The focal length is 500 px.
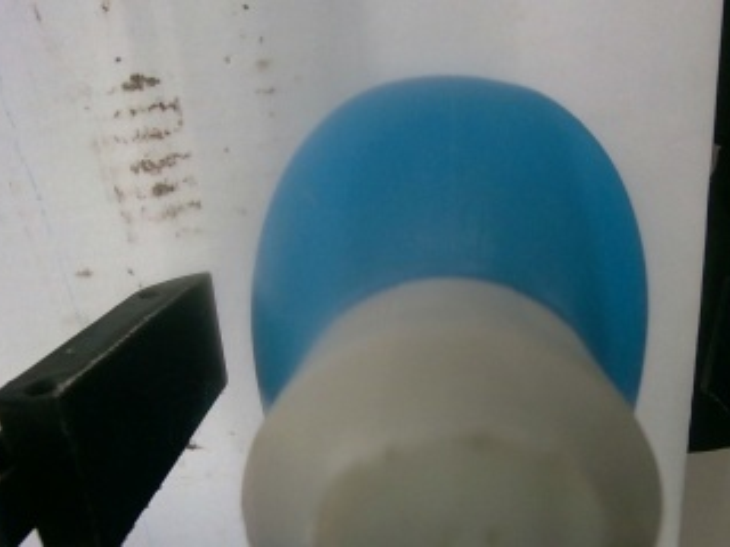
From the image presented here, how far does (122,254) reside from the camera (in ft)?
0.806

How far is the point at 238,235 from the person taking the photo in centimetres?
23.4

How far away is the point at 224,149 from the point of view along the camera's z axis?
22.3 centimetres

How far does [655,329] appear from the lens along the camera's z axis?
8.52 inches

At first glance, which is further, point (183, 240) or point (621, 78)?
point (183, 240)

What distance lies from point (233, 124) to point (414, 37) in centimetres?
8.5

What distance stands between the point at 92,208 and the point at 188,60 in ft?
0.274

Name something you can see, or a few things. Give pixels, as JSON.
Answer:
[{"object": "white cap", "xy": [455, 445]}]

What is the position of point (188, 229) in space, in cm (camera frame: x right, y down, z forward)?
(-8.1, -2.1, 23.7)

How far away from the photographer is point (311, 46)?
0.206 meters

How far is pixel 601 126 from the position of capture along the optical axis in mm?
196

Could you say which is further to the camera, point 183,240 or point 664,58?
point 183,240

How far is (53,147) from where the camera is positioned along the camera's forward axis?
235 millimetres

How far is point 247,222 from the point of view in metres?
0.231

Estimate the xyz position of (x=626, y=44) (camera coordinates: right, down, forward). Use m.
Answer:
(0.104, -0.091, 0.186)

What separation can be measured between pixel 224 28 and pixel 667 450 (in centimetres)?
28.3

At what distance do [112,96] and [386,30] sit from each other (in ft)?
0.402

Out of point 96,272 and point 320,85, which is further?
point 96,272
